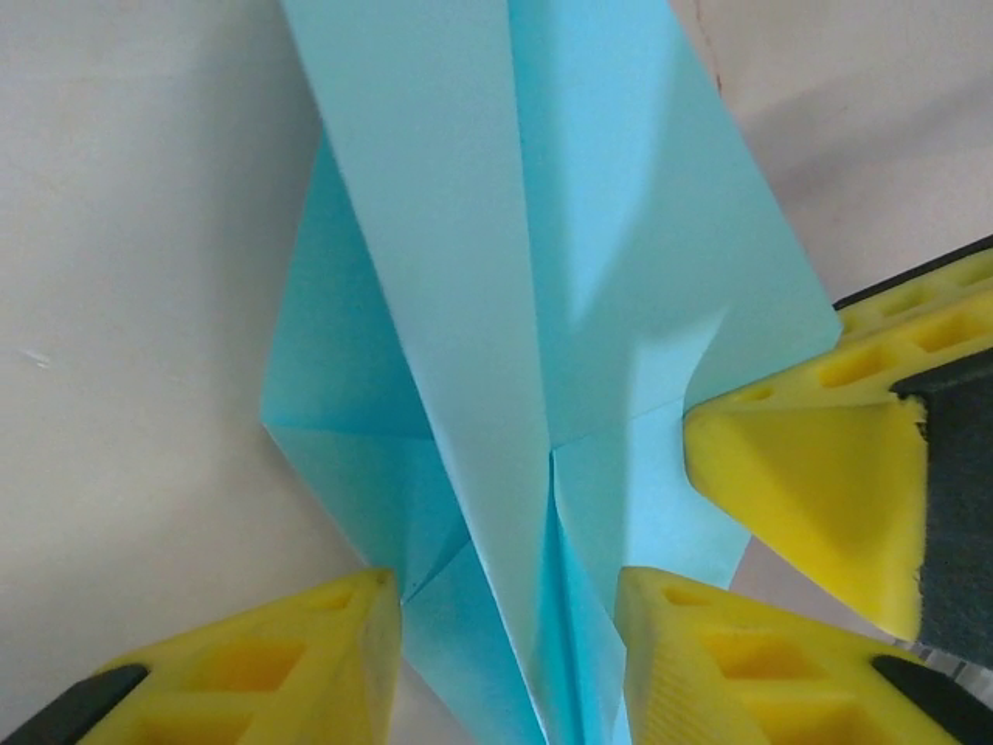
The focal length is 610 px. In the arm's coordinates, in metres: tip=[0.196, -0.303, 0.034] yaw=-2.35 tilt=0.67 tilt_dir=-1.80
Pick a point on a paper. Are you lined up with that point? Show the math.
Paper: at (550, 255)
Going straight down, the gripper lands at: (507, 598)
Offset right in the image ≈ 0.008 m
Offset up in the image ≈ 0.052 m
Image right, in the arm's axes = (cos(yaw), sin(yaw)) = (cos(-2.35), sin(-2.35)) = (-0.703, -0.711)
Image up, in the arm's axes = (-sin(yaw), cos(yaw)) = (0.711, -0.703)
Move = offset right * image right + offset up * image up = 0.008 * (-0.703, -0.711) + 0.052 * (0.711, -0.703) = (0.031, -0.042) m
New position = tip + move = (0.196, -0.303) + (0.031, -0.042) = (0.227, -0.345) m
Distance to move = sqrt(0.031^2 + (-0.042)^2) = 0.052 m
Lined up (within 0.02 m)? 0.052 >= 0.02, so no
